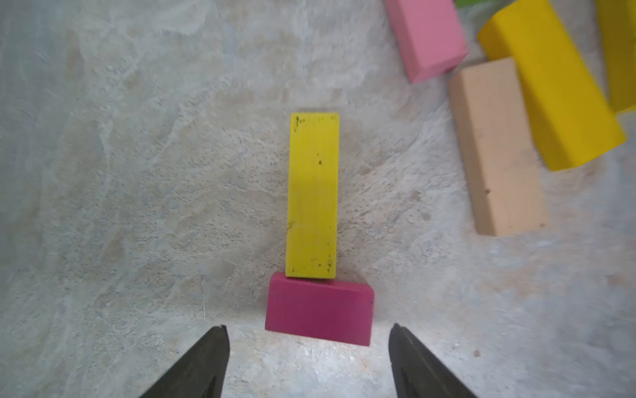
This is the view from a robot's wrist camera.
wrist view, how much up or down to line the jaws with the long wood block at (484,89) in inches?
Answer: up by 3.5 inches
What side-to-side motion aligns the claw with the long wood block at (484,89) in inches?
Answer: right by 3.7 inches
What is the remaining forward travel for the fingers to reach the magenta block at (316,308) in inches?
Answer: about 0.8 inches
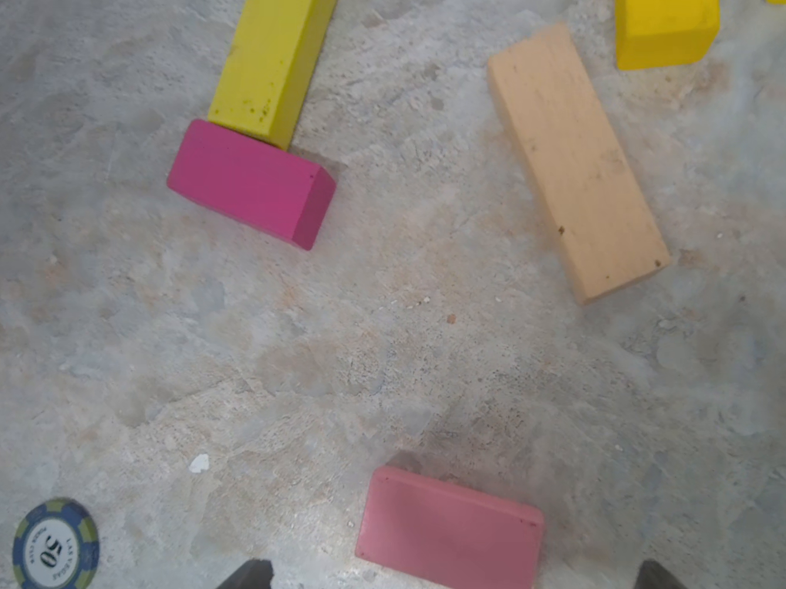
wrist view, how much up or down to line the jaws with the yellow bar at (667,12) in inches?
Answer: up by 4.9 inches
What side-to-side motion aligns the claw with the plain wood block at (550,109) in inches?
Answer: right by 1.4 inches
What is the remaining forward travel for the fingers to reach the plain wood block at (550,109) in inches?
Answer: about 3.9 inches
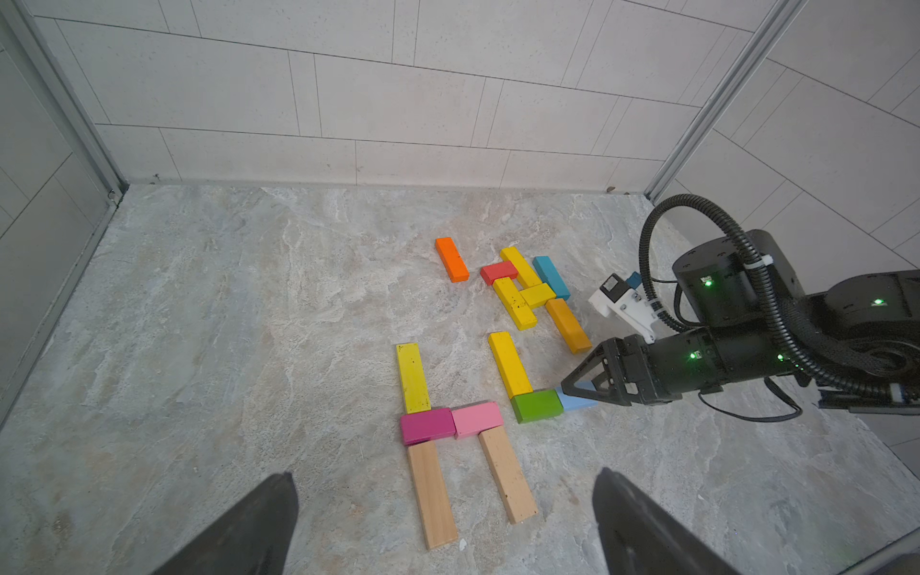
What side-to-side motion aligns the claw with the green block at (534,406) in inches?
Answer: right by 4.3 inches
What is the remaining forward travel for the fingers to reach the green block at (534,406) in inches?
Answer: about 9.3 inches
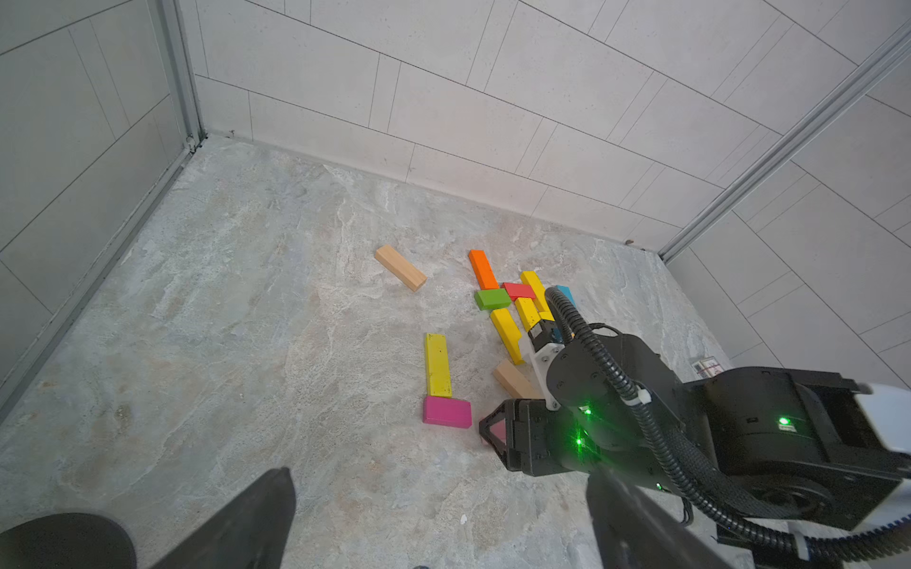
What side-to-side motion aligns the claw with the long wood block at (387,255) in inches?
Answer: left by 3.4 inches
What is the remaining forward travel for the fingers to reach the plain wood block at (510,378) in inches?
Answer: about 11.0 inches
